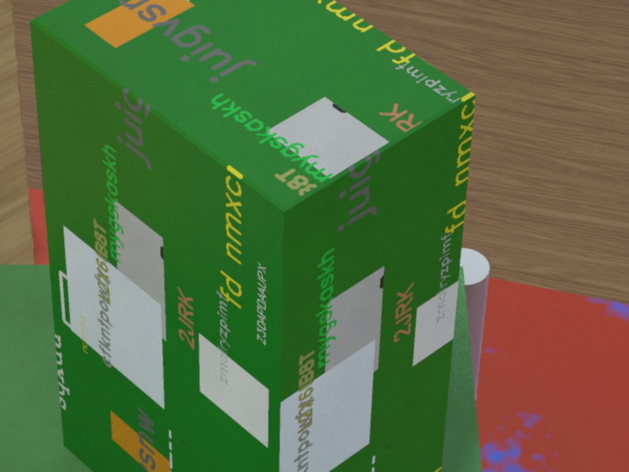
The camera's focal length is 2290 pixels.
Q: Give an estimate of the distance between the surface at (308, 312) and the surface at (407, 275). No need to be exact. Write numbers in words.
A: four centimetres
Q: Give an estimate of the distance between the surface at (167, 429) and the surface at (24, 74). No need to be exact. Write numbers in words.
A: one hundred seventy-two centimetres
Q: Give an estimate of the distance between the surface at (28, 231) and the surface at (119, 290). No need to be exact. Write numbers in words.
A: twenty-five centimetres
